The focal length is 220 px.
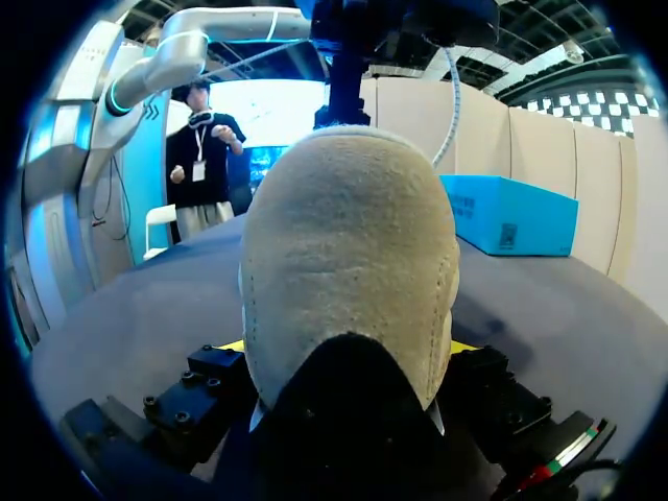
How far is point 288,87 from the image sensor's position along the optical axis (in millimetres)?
1421

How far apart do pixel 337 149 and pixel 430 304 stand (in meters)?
0.053

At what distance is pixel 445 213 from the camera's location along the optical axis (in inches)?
2.55

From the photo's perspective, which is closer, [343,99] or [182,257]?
[343,99]

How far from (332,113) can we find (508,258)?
370 mm

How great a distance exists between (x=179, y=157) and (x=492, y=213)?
1526mm

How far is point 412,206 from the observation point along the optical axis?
60 mm

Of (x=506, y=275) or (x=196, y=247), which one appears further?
(x=196, y=247)

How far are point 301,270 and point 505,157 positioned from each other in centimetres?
245.5

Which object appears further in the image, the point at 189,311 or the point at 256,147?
the point at 256,147

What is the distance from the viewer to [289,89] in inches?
56.44

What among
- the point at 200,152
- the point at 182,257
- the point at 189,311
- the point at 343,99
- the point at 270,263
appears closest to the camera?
the point at 270,263

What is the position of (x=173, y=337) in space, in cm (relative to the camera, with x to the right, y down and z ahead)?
(-14.7, 6.8, 13.2)

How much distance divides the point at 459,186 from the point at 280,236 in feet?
1.597

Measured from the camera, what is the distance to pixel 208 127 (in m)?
0.957

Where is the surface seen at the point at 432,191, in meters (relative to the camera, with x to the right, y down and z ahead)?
(0.026, -0.020, 0.063)

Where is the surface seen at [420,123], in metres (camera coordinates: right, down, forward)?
(0.598, -1.120, 1.536)

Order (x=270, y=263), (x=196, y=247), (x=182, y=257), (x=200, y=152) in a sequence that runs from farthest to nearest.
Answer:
(x=200, y=152) > (x=196, y=247) > (x=182, y=257) > (x=270, y=263)

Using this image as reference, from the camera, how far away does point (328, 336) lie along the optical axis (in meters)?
0.054

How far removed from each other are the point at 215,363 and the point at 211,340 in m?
0.097

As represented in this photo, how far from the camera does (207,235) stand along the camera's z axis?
0.457m

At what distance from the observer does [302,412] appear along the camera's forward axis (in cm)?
4.8

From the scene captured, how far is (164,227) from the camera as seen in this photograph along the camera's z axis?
5.563 feet
